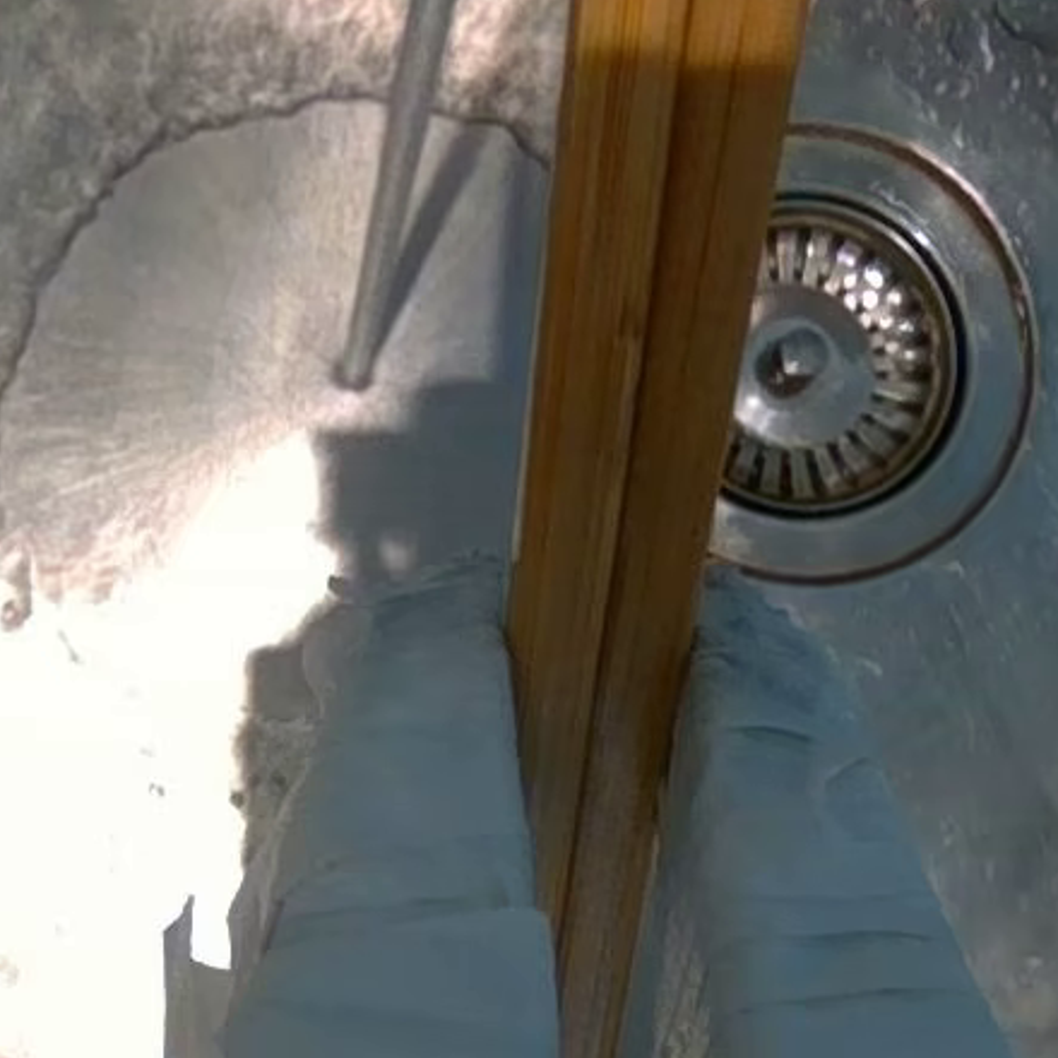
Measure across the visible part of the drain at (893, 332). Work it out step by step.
Real size ~ 11.4 cm
Edge pixels: (850, 578), (924, 159)
Apparent size = sqrt((924 - 850)**2 + (578 - 159)**2) = 425 px
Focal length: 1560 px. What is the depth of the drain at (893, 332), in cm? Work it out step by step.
Depth = focal length * real size / apparent size = 1560 * 11.4 / 425 = 41.8 cm
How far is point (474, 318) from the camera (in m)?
0.40
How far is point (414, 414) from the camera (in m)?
0.39
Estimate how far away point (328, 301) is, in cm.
39.4
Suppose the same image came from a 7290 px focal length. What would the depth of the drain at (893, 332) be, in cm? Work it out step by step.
Depth = focal length * real size / apparent size = 7290 * 11.4 / 425 = 195.5 cm
